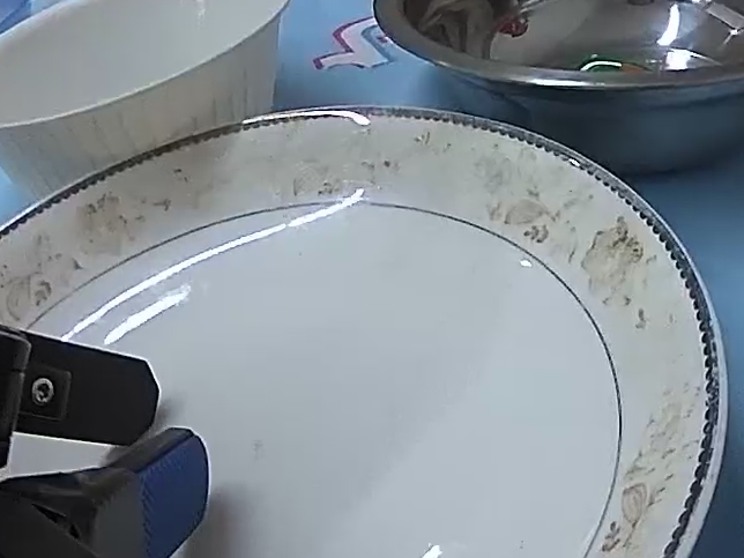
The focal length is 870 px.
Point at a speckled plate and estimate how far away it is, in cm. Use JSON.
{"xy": [440, 352], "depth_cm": 18.0}
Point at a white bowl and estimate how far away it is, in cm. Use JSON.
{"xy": [119, 71], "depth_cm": 28.6}
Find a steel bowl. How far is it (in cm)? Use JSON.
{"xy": [652, 39], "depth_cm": 27.0}
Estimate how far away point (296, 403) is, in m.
0.176
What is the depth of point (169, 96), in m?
0.205
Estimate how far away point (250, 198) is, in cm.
21.6
